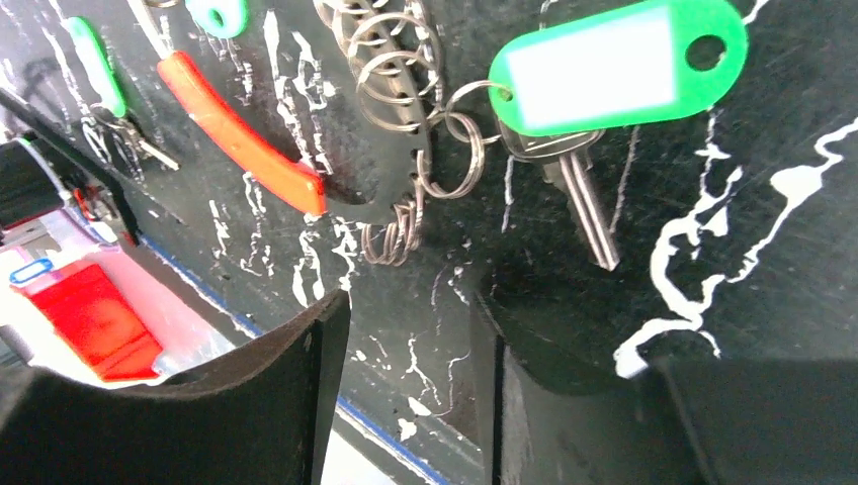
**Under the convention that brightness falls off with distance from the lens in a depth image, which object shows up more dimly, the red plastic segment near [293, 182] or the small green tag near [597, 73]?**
the red plastic segment

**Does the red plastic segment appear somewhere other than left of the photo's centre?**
no

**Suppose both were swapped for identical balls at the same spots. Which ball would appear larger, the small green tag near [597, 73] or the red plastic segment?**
the small green tag

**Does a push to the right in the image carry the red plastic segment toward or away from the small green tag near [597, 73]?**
toward

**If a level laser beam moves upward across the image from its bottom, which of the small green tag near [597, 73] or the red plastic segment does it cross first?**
the red plastic segment

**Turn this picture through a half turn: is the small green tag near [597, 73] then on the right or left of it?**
left

